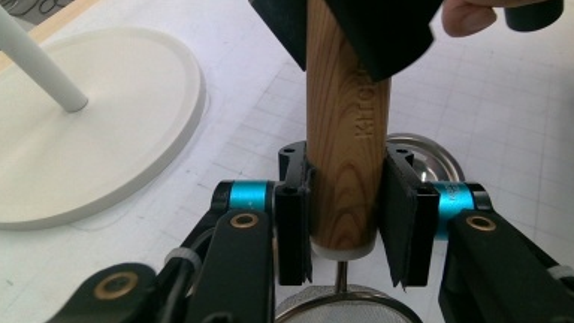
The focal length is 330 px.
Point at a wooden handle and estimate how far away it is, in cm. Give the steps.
Location: (347, 99)
Endpoints: (308, 117), (386, 117)
Size in pixels = 386 - 308 = 78 px
Physical size: about 2.0 cm
Distance = focal length * physical size / size in pixels = 330 * 2.0 / 78 = 8.5 cm
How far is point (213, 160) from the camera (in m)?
0.241
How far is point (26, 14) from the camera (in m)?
1.539
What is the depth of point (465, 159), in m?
0.229
